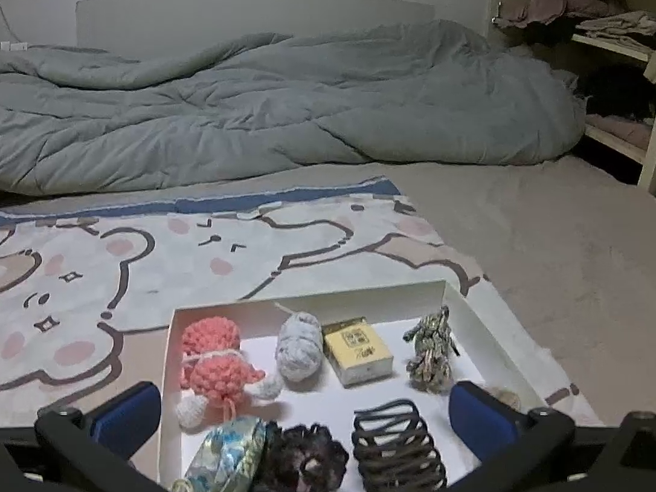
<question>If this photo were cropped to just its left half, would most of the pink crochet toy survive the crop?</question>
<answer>Yes.</answer>
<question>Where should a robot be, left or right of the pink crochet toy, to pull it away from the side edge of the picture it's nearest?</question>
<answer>Right.</answer>
